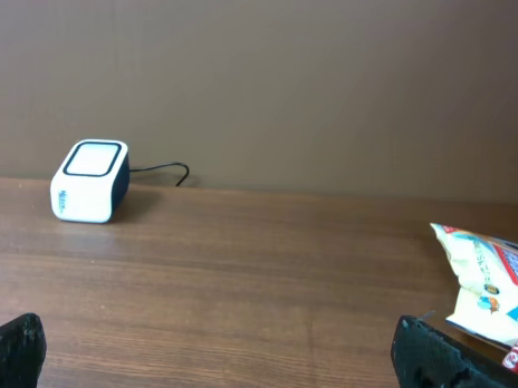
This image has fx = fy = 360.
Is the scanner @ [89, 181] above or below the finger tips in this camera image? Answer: above
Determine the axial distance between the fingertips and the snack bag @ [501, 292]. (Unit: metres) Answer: around 0.200 m
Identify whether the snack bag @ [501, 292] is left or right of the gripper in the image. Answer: right
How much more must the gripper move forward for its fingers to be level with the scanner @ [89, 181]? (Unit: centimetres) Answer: around 39.1 cm
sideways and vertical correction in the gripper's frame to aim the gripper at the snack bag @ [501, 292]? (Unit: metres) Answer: right: 0.264 m; down: 0.147 m
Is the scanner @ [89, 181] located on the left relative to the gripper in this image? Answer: yes
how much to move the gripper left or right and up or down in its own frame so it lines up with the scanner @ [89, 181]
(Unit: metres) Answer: left: 0.181 m; down: 0.112 m
